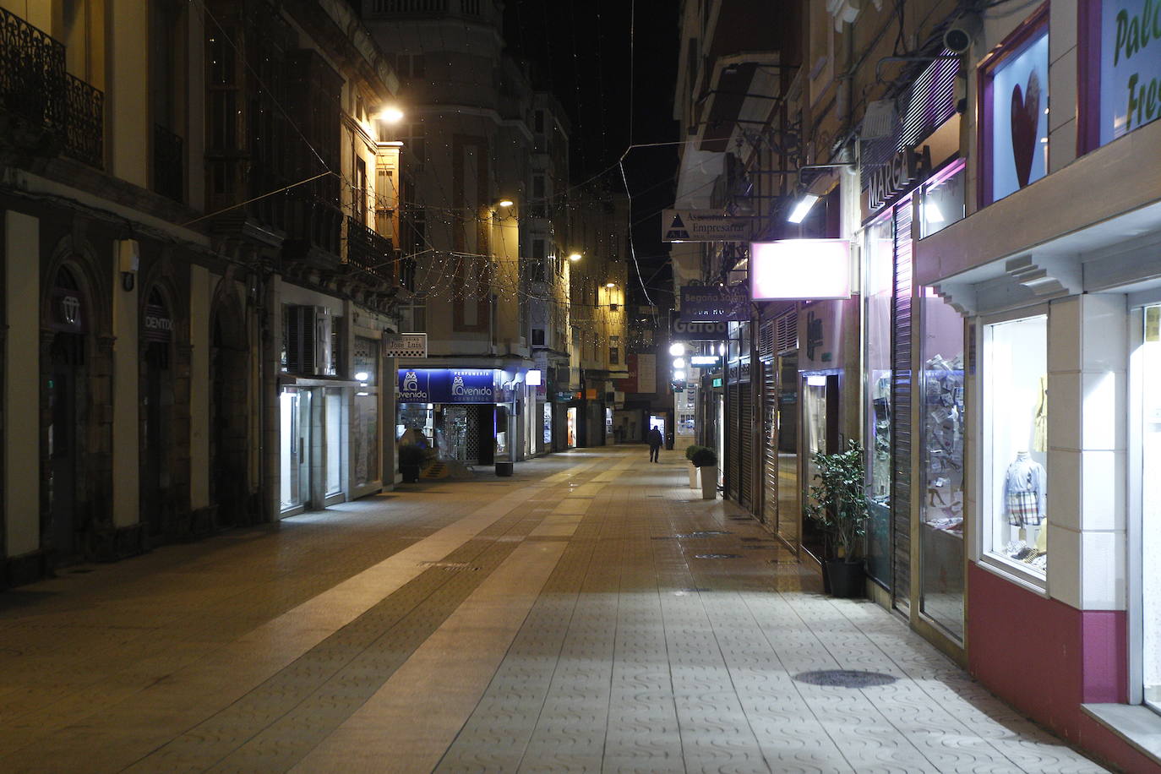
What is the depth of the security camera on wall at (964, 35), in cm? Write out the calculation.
Edge pixels: (961, 15), (961, 53)
Actual span ≈ 28.4 cm
Span in pixels = 53 − 15 = 38 px
Focal length ≈ 1140 px
Distance = focal length × actual span ÷ span in pixels = 1140 × 28.4 ÷ 38 = 852.0 cm
